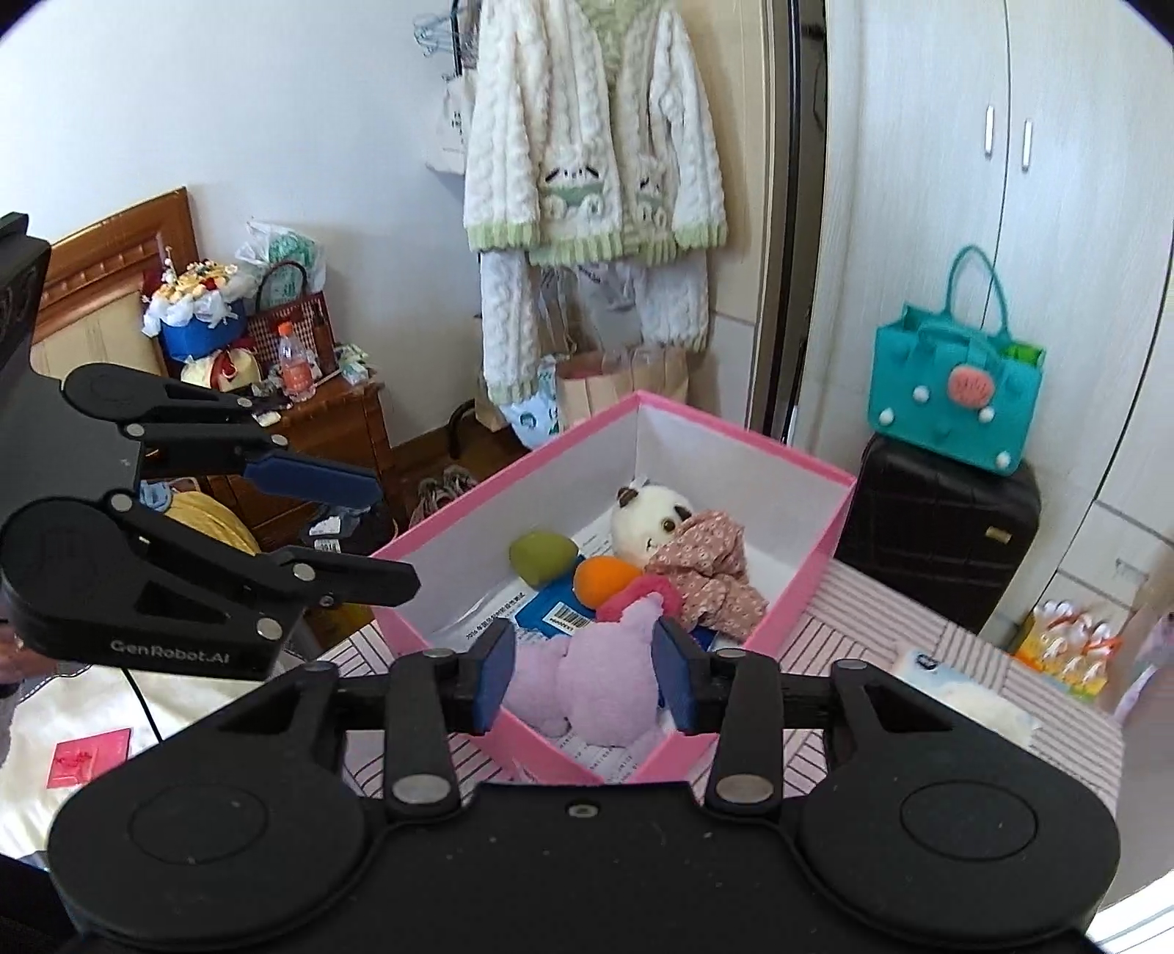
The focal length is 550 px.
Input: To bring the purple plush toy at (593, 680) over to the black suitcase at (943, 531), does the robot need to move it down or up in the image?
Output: up
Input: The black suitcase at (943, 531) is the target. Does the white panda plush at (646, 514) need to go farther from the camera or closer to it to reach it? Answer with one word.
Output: farther
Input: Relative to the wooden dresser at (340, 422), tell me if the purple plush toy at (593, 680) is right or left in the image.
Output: right
